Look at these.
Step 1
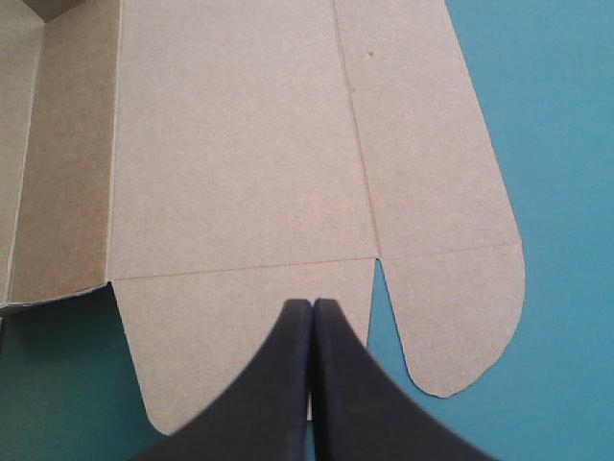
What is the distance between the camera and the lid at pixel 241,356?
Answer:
28.8 cm
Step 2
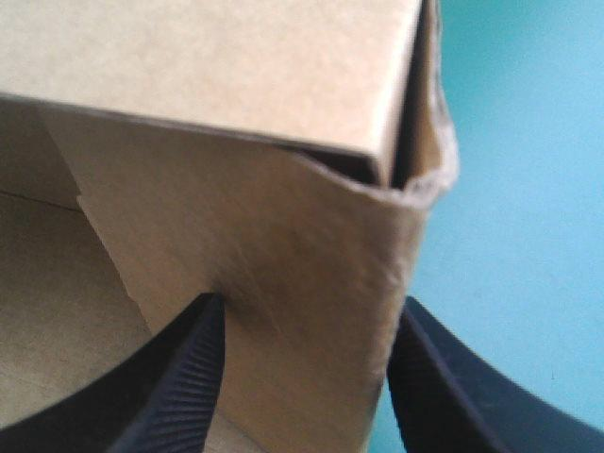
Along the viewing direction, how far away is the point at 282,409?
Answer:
15.8 cm
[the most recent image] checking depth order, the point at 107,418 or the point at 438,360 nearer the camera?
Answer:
the point at 107,418
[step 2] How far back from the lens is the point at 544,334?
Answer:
23.6 cm
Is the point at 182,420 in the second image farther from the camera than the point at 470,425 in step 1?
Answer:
no
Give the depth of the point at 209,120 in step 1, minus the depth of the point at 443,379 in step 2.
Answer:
29.5 cm
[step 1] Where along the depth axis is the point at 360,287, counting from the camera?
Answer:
32.1 cm
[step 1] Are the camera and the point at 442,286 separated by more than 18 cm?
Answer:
yes
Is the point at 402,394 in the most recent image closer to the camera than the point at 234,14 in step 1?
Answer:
yes
